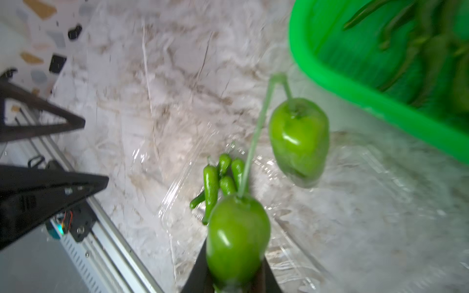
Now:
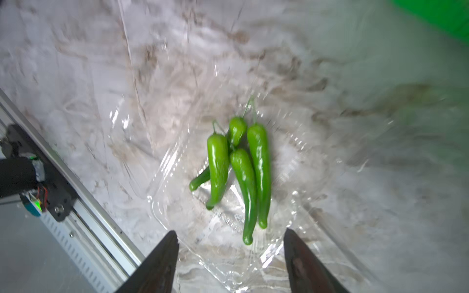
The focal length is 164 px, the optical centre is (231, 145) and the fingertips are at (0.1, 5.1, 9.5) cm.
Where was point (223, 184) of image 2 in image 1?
[214, 202]
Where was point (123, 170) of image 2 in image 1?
[138, 195]
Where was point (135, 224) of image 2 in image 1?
[143, 242]
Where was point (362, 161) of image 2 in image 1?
[312, 184]
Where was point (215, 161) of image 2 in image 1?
[208, 184]
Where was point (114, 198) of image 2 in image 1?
[128, 219]
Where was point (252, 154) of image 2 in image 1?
[235, 179]
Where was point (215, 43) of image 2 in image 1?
[210, 104]
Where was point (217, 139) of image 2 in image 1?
[210, 169]
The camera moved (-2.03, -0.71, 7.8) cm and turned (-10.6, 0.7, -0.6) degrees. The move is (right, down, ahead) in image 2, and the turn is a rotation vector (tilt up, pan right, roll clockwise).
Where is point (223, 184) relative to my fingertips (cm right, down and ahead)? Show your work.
Same point in image 1: (214, 202)
Lens distortion: small, but non-square pixels can throw off triangulation
Estimated depth ≈ 17.5 cm
Right of the camera ≈ -0.8 cm
Down from the camera ≈ 3.8 cm
From the fingertips = (right, down, depth) - fingertips = (-0.8, 3.8, 17.5) - (0.1, 5.1, 9.5) = (-0.9, -1.3, 8.0) cm
Between the fingers? no
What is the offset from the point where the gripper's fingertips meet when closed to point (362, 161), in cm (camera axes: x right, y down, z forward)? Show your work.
Same point in image 1: (312, 184)
Lens distortion: small
Corrected for the turn = (312, 184) rotated by (10.6, -0.7, 0.6) degrees = (307, 154)
Parallax in x = 307 - 362 = -55 px
Pixels from centre = 307 - 231 = 76 px
Depth = (focal length × move right - pixels from centre × move ahead) / parallax = (164 × (-2.03) - 76 × 7.8) / (-55) = (-332.92 - 592.8) / (-55) = -925.72 / (-55) = 16.8 cm
Right of the camera = (x - centre x) × depth / focal length = (362 - 231) × 16.8 / 164 = 13.4 cm
Down from the camera = (y - centre y) × depth / focal length = (161 - 145) × 16.8 / 164 = 1.6 cm
From the fingertips = (right, down, depth) - fingertips = (13.4, 1.6, 16.8) - (0.1, 5.1, 9.5) = (13.3, -3.5, 7.3) cm
Between the fingers? no
